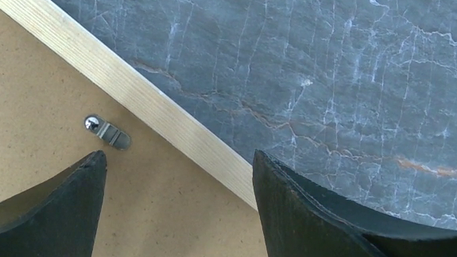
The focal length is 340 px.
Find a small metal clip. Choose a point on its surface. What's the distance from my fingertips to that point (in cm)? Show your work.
Where the fingertips would meet: pixel (178, 157), depth: about 14.9 cm
Small metal clip: pixel (97, 125), depth: about 15.6 cm
Forward = object depth - fingertip depth = 15.6 - 14.9 = 0.7 cm
Right of the fingertips: about -3.7 cm
Down from the fingertips: about -1.4 cm
Distance = sqrt(forward^2 + right^2 + down^2) = sqrt(0.7^2 + (-3.7)^2 + (-1.4)^2) = 4.0 cm
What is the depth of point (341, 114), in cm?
20.0
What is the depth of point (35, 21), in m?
0.137
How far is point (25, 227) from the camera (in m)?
0.074
